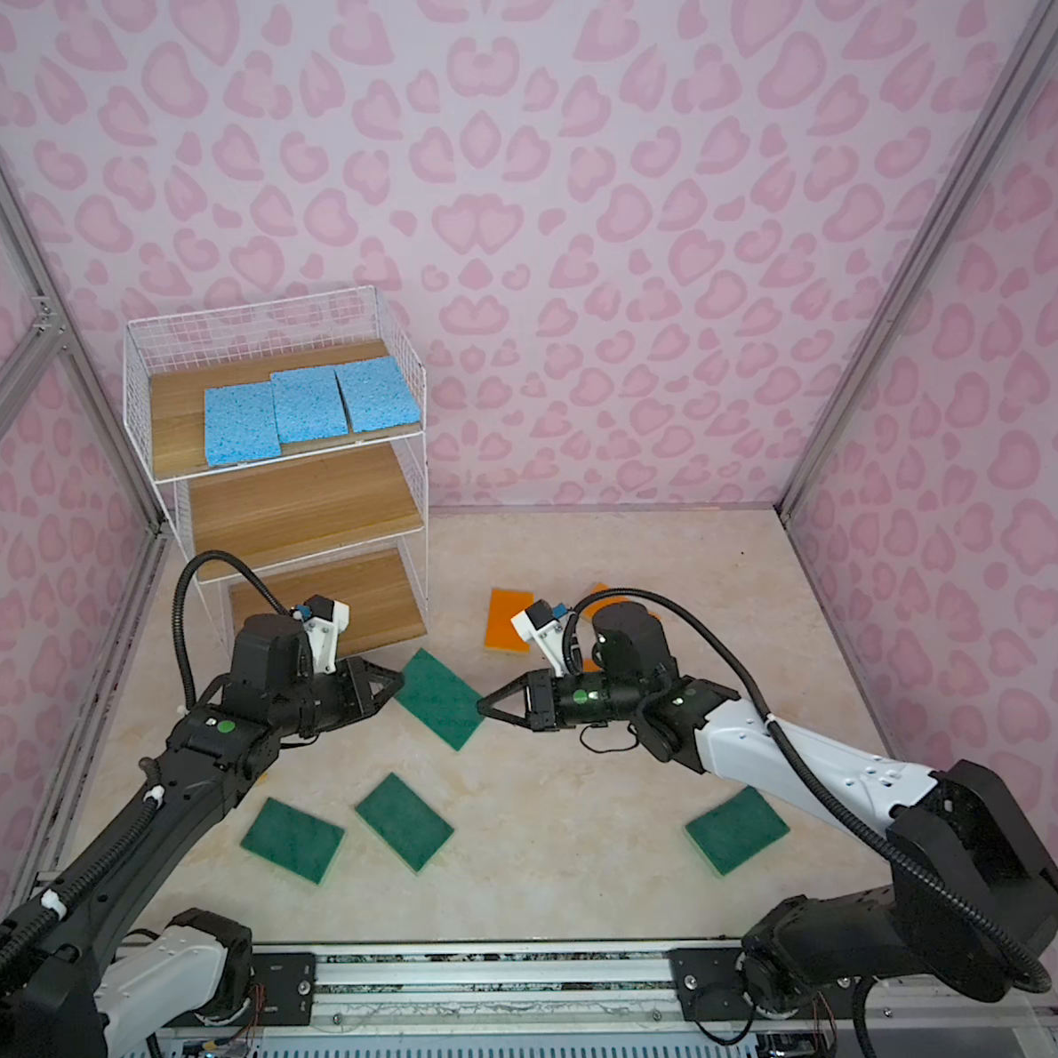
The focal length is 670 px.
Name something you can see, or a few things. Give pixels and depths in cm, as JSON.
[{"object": "aluminium base rail", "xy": [340, 1007], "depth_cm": 73.8}]
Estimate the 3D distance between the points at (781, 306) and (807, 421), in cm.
24.4
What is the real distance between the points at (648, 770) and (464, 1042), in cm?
40.2
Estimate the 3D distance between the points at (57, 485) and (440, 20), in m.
0.788
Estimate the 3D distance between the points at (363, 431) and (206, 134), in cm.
42.9
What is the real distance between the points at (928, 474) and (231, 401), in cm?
94.4
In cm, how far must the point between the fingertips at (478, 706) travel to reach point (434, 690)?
5.6
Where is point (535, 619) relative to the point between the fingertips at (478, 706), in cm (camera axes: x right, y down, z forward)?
6.4, -10.5, -2.0
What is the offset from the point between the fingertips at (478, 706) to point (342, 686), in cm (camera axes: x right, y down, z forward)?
-15.0, -3.7, -7.5
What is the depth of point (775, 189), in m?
0.858
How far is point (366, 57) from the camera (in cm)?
75.2
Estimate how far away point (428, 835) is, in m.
0.846
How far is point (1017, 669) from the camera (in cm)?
79.6
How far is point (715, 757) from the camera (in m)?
0.598
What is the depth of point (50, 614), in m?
0.973
